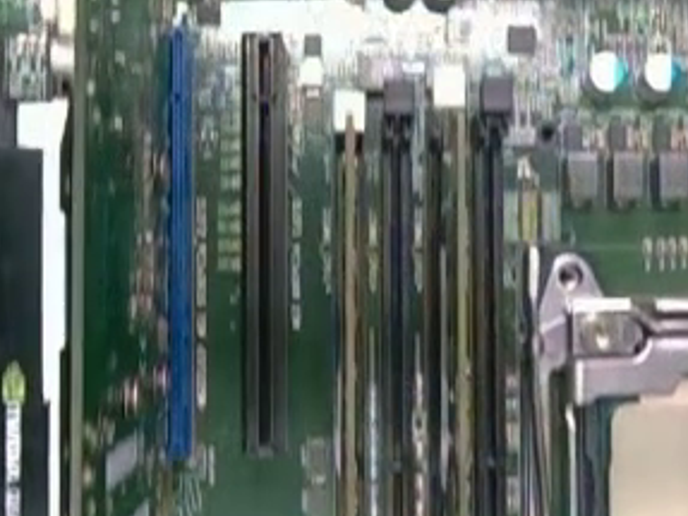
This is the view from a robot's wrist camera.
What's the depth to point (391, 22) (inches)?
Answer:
8.4 in
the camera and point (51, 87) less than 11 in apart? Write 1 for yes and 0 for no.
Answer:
1
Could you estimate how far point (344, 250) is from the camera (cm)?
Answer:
21.1 cm
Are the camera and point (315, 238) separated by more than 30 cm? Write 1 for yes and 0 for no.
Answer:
0
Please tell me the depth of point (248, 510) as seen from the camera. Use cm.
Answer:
21.1 cm
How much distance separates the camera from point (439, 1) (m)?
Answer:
0.206 m
